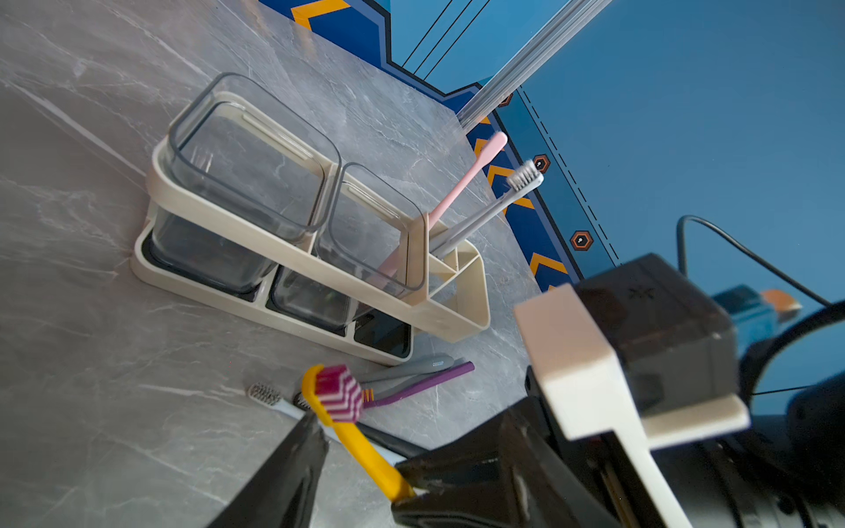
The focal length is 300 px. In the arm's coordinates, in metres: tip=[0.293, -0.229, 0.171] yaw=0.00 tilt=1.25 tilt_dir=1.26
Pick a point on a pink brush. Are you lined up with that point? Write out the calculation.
Pink brush: at (497, 141)
Where the gripper would land if it went straight down: (344, 442)
Error right in the picture ~ 0.050 m
Error up in the picture ~ 0.168 m
Picture right, in the arm's axes = (cos(yaw), sin(yaw)) = (cos(0.00), sin(0.00)) = (1.000, 0.000)
Picture up, in the arm's axes = (-sin(yaw), cos(yaw)) = (0.000, 1.000)
Move = error right * picture right + error up * picture up = 0.050 * (1.000, 0.000) + 0.168 * (0.000, 1.000) = (0.050, 0.168) m
New position = tip + move = (0.293, -0.229) + (0.050, 0.168) = (0.343, -0.061) m
Distance to move = sqrt(0.050**2 + 0.168**2) = 0.175 m
Lined up (within 0.02 m)? 0.175 >= 0.02, so no
